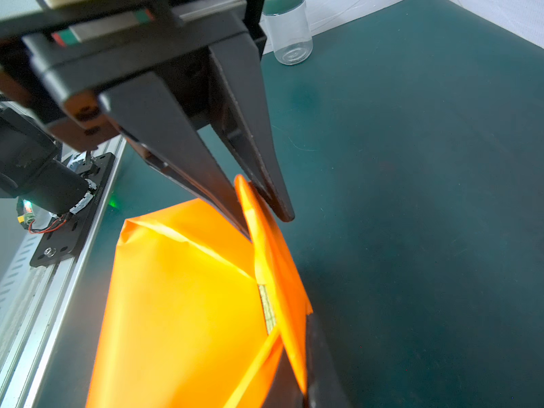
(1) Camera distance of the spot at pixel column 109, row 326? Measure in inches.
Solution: about 5.1 inches
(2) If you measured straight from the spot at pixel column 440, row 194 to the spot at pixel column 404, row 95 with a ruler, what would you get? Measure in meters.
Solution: about 0.178 meters
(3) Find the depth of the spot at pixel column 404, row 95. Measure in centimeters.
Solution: about 32.6 centimeters
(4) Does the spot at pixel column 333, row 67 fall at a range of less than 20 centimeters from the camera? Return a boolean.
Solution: false
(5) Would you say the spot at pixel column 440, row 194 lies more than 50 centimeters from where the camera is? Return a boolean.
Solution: false
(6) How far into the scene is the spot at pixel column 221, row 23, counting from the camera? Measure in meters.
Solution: about 0.091 meters
